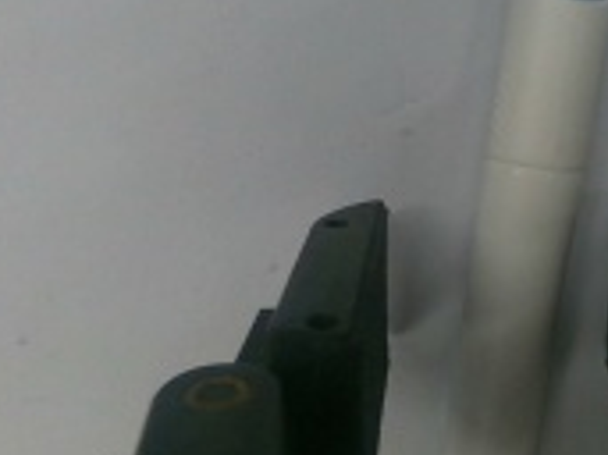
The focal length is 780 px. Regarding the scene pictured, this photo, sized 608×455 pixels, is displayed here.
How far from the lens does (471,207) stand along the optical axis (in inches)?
4.24

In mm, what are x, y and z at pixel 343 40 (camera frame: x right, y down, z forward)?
(6, -26, 109)

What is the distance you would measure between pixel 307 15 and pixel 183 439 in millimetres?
68

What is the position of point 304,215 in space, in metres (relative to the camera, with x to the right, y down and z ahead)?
(0.000, -0.002, 0.115)

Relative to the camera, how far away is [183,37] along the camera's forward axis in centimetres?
11.5

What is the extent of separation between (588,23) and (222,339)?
70 mm

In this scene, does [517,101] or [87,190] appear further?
[87,190]

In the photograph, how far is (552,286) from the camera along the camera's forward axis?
0.097 metres

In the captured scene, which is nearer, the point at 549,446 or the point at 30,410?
the point at 549,446

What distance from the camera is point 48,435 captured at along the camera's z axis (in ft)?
0.434

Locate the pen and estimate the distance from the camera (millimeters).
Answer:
[520,254], 101 millimeters

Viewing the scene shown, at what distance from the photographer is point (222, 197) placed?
11.8cm

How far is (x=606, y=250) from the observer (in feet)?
0.338

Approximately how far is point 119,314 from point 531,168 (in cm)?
6.7

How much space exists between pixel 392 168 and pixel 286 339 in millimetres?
48

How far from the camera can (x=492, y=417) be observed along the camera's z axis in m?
0.104

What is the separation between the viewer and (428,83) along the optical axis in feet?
0.351
